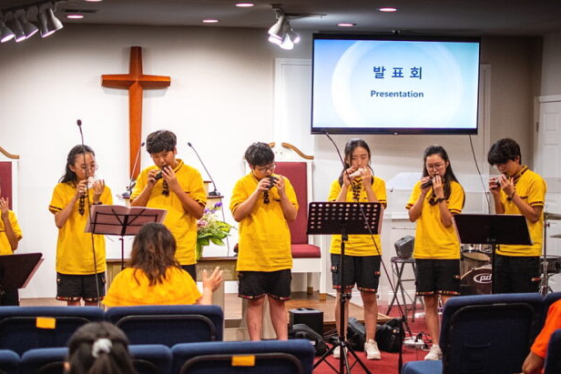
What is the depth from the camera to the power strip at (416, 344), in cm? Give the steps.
Edges: (403, 344), (427, 345)
Actual span across the view ≈ 18.0 cm
Apparent span = √((427 − 403)² + (345 − 344)²) = 24 px
Focal length ≈ 830 px
Distance = focal length × actual span ÷ apparent span = 830 × 18.0 ÷ 24 = 622.5 cm
